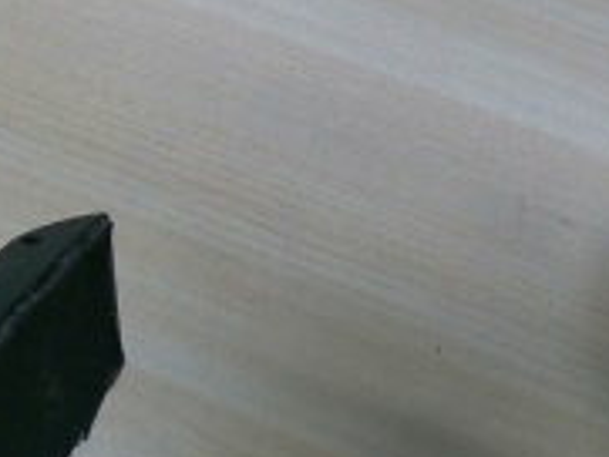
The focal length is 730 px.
Input: Need to know the nearer one: the spot at pixel <75, 52> or the spot at pixel <445, 431>.
Output: the spot at pixel <445, 431>
Input: Please determine how far apart the spot at pixel <472, 149> and the spot at pixel <550, 210> are.
Output: 2.1 cm
Input: What's the 3D distance the spot at pixel <75, 52> to the spot at pixel <338, 243>?
Output: 7.8 cm
Input: I'd like the distance from the camera to the spot at pixel <550, 210>.
Output: 15.5 cm
Input: Along the viewing direction, how far away is the spot at pixel <492, 139>?
Output: 16.1 cm
Input: So how far is the spot at pixel <492, 139> from the spot at pixel <445, 431>?
Output: 6.4 cm
